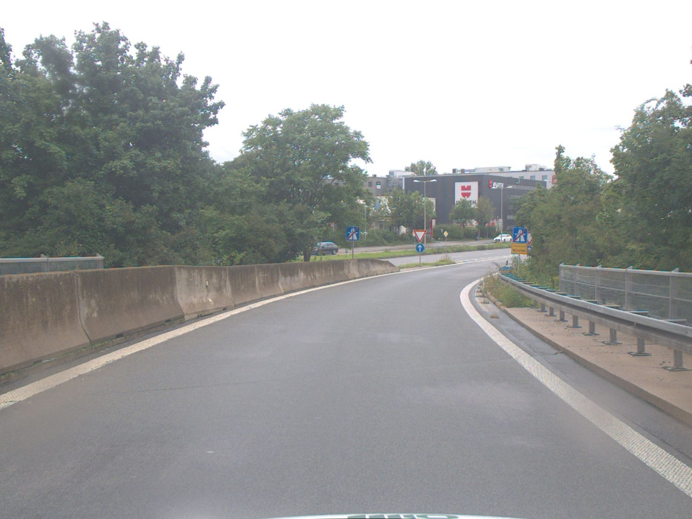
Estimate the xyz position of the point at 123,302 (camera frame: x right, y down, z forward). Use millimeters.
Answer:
(-3554, 659, 11299)

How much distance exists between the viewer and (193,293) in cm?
1503

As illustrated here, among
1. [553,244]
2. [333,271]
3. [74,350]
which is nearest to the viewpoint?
[74,350]

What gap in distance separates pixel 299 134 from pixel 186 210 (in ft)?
69.8

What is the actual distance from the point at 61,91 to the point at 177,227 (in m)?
4.43

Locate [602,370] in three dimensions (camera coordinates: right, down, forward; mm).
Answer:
(3440, 1414, 9287)

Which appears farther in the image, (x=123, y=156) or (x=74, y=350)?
(x=123, y=156)

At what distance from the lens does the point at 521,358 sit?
1033 centimetres

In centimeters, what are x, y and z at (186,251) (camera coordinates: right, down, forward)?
(-388, -19, 1716)

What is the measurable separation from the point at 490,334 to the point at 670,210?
6.00 m

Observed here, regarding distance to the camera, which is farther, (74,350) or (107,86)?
(107,86)

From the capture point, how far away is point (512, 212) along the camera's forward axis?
130ft

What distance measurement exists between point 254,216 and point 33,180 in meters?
16.2

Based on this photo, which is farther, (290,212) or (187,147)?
(290,212)

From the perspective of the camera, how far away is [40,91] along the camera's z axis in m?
15.9

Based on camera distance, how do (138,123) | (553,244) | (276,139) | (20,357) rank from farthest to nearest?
1. (276,139)
2. (553,244)
3. (138,123)
4. (20,357)

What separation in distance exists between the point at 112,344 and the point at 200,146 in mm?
10716

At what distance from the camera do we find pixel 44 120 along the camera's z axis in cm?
1650

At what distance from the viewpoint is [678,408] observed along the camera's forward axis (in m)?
6.98

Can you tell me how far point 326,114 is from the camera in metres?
39.5

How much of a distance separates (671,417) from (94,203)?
13007 millimetres

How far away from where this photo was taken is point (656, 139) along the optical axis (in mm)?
15619

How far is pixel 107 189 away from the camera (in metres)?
16.8
